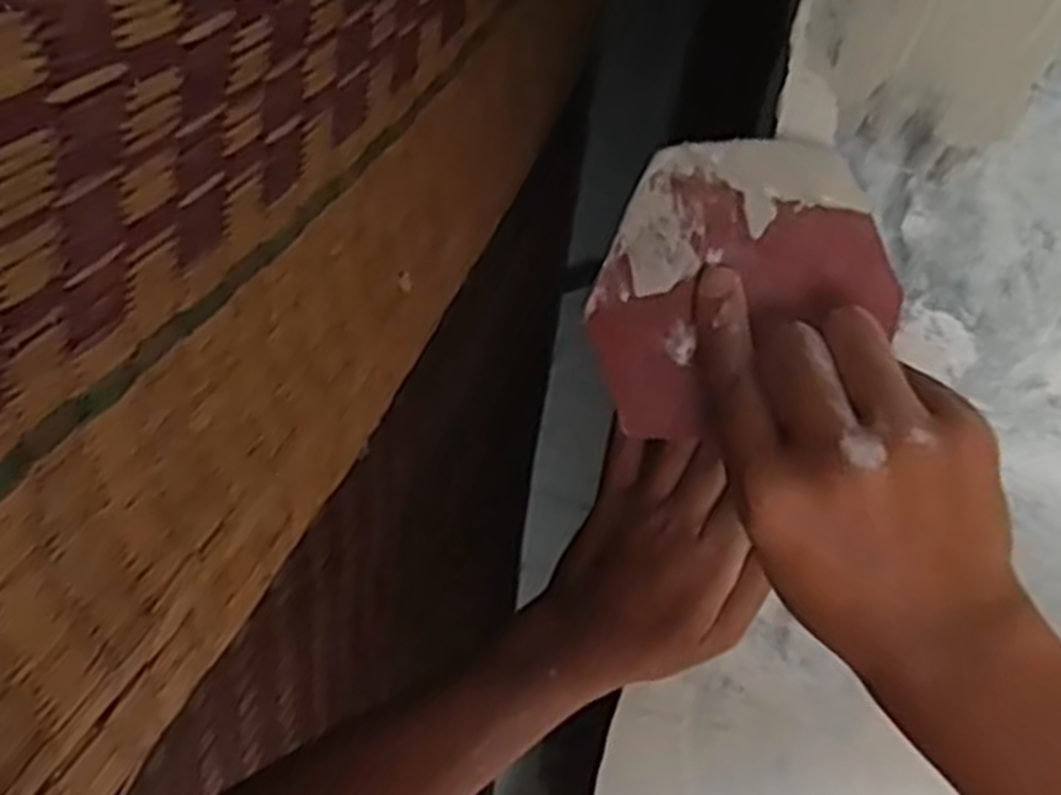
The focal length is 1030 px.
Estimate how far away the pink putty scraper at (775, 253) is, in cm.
34.9
